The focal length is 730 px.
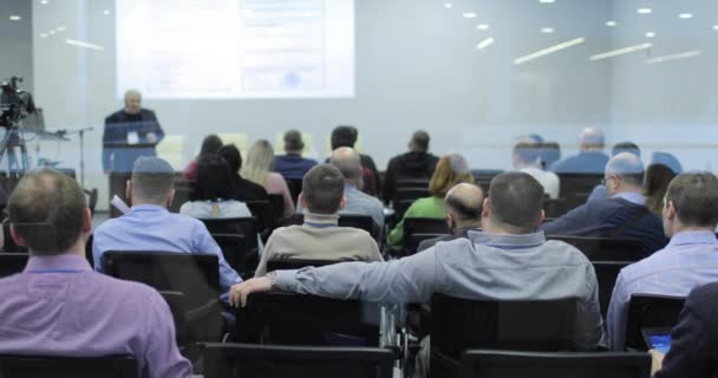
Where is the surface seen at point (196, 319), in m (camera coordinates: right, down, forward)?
(-0.62, 0.50, 2.80)

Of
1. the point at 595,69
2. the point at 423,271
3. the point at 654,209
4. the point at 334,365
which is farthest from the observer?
the point at 595,69

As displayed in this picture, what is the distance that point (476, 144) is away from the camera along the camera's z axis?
9977 millimetres

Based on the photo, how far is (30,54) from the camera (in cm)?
793

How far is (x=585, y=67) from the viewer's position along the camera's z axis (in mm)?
9656

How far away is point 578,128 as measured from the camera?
9.70 meters

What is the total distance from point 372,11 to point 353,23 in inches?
30.4

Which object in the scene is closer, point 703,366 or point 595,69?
point 703,366

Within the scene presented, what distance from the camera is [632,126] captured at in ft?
30.7

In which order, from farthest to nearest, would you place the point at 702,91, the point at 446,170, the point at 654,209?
the point at 702,91 > the point at 446,170 > the point at 654,209

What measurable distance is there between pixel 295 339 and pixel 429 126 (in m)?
7.91

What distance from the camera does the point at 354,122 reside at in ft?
32.8

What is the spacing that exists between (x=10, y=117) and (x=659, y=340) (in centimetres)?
485

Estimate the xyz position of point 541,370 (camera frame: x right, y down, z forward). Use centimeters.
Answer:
(39, 39, 157)

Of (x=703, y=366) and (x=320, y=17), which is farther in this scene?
(x=320, y=17)

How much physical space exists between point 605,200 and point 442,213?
103 centimetres

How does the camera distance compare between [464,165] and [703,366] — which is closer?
[703,366]

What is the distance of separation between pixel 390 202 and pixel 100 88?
14.1 ft

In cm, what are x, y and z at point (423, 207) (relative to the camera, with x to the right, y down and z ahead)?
(39, 11, 449)

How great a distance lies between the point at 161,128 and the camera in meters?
8.90

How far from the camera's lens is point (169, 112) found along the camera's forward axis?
948 centimetres

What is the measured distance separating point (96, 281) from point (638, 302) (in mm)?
1446

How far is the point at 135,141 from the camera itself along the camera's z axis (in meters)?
8.24
